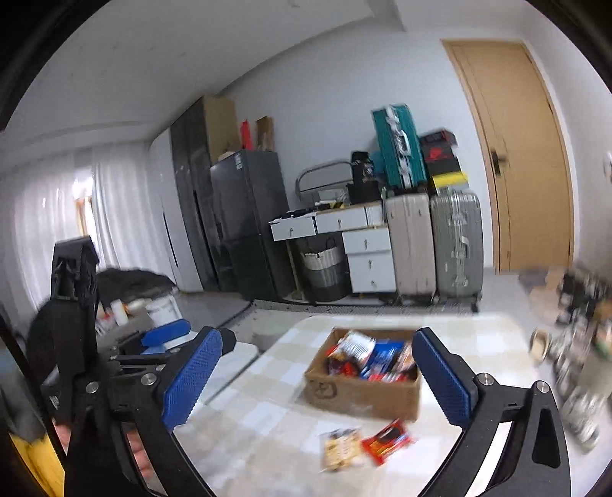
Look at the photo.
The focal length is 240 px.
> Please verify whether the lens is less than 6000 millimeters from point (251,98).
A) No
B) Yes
B)
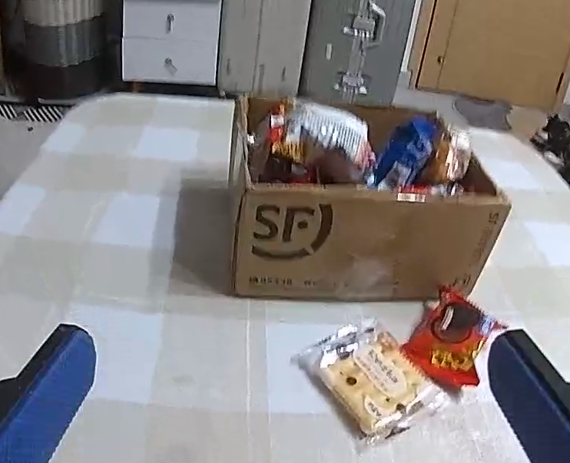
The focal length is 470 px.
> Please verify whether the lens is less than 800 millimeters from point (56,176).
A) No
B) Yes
B)
